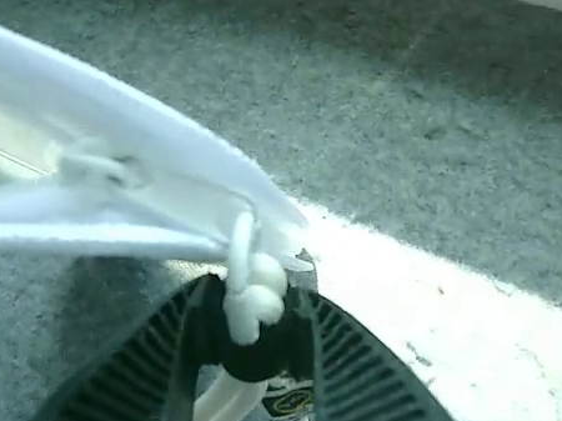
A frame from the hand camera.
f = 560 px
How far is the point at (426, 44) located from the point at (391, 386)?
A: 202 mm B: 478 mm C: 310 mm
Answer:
C
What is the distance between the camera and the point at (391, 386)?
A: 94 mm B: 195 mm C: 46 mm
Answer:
A
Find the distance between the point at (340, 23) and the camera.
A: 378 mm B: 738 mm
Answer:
A
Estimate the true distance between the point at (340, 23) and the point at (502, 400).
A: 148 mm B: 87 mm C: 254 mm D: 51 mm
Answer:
C
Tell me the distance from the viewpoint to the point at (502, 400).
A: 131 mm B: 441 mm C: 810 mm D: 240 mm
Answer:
D
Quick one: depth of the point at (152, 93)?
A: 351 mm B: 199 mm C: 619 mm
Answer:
A
